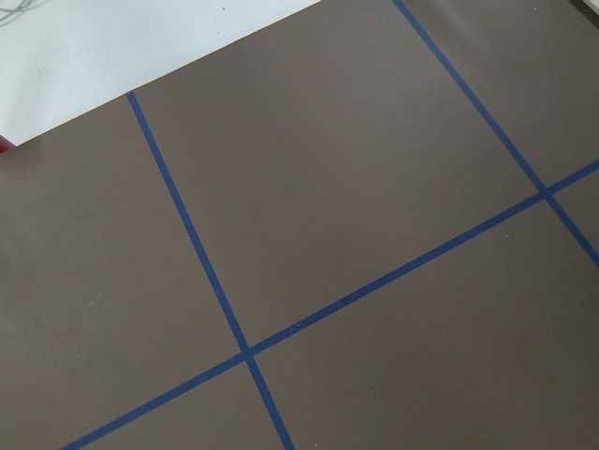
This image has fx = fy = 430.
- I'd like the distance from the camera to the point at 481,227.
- 525 millimetres or so.
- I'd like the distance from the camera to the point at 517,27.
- 603 millimetres or so.
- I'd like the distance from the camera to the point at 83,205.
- 573 millimetres or so.
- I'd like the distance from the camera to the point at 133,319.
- 523 millimetres or so.
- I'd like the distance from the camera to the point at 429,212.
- 535 millimetres or so.
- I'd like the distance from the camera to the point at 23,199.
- 583 millimetres or so.
